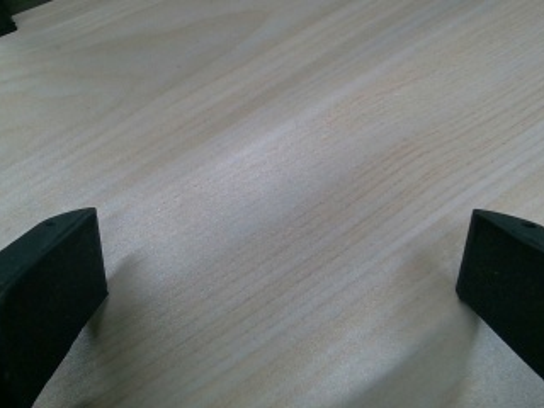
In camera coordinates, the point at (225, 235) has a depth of 13.0 cm.
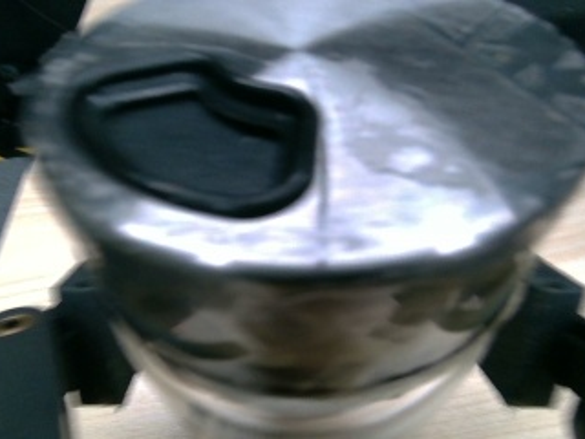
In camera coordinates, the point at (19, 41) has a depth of 133.4 cm.
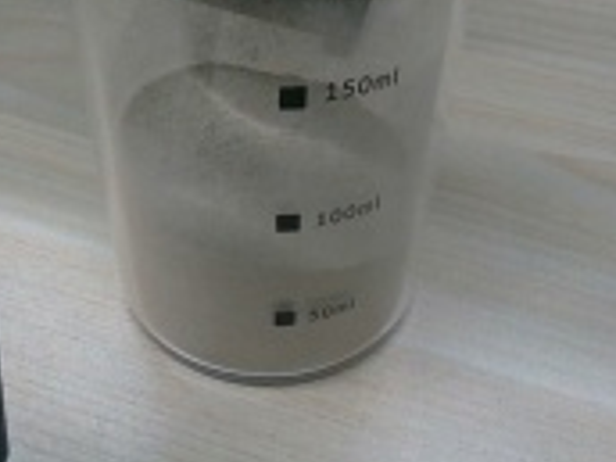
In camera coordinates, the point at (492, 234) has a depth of 20.4 cm.
